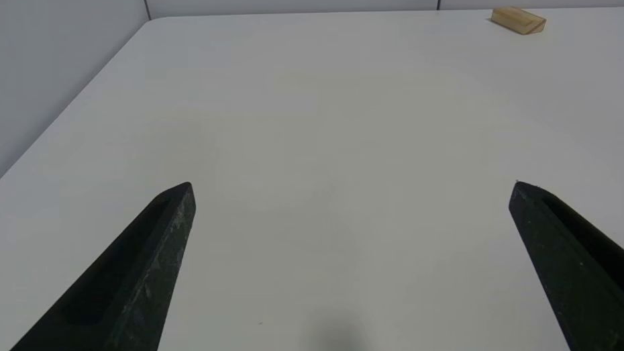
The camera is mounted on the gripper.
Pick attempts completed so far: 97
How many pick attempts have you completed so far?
97 pick attempts

Depth estimate for the point at 475,141, please. I need it in cm. Just the number.
36.8

Along the viewing direction, how far away is the point at 266,30 (cm)? Just the number.
57.0

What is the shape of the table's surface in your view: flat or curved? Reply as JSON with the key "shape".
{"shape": "flat"}

depth from camera for the point at 111,98
I need it in cm. Just the number.
45.0

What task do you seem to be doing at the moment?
I can't tell for sure, but I may be about to pick up the small block on the table.

Need depth of the tan block at 518,20 from the camera. I need it in cm. Just the number.
53.3

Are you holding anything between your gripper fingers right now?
No, there is nothing between my gripper fingers.

